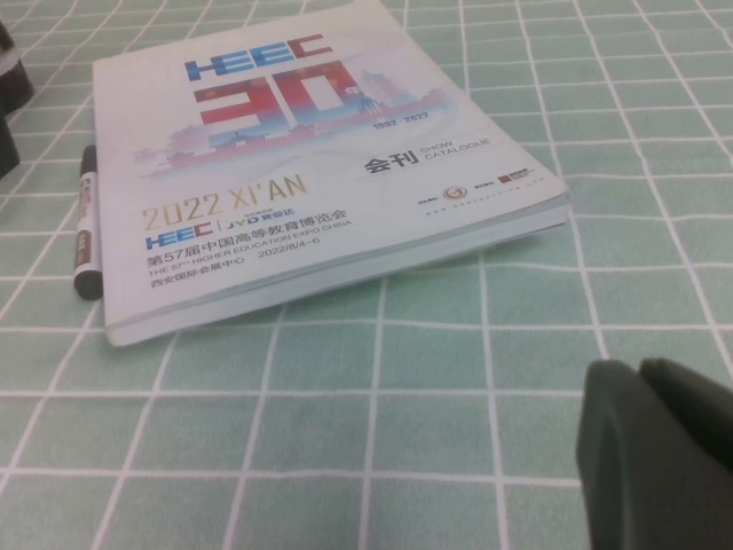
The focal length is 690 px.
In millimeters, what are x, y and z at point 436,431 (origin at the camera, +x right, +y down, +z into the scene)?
(29, 54, 253)

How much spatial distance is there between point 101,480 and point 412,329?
0.442 feet

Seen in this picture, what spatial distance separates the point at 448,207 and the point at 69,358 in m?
0.18

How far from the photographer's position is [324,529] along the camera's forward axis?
0.743 feet

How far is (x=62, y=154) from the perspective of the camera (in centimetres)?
44.0

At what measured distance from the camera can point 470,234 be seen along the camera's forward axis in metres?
0.32

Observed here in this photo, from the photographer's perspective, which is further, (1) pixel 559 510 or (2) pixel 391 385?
(2) pixel 391 385

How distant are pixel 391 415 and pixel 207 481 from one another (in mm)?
70

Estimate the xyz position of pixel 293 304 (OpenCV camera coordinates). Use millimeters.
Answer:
(-29, 10, 316)

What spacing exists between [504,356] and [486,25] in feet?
1.11

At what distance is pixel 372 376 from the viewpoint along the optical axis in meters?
0.28

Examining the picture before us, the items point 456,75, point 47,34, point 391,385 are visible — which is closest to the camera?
point 391,385

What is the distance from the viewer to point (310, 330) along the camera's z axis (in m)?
0.30

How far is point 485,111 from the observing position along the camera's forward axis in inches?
16.95

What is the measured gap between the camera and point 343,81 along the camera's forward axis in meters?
0.43

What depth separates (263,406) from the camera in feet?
0.89

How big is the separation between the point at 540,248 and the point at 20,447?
23.9cm

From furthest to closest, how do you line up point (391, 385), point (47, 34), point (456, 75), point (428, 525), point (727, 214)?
point (47, 34)
point (456, 75)
point (727, 214)
point (391, 385)
point (428, 525)

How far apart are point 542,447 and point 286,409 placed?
9.6 centimetres

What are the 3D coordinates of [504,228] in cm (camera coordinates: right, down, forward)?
(6.8, -2.5, 31.8)

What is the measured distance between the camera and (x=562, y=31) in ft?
1.69

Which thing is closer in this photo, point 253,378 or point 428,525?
point 428,525

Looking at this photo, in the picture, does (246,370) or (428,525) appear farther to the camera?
(246,370)
